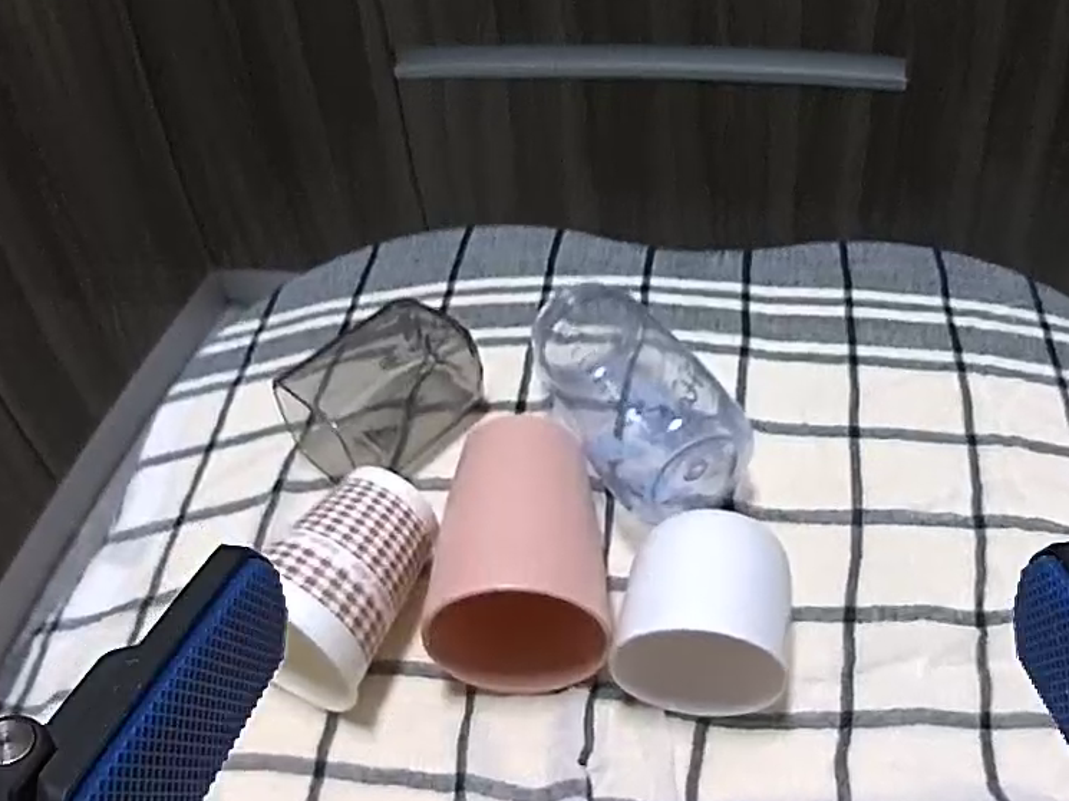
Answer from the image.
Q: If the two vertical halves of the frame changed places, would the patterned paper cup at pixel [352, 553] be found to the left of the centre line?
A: no
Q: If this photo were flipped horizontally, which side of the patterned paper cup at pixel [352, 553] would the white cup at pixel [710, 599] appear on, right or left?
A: left
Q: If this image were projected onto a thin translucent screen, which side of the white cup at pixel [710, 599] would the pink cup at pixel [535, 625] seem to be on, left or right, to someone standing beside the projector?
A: left
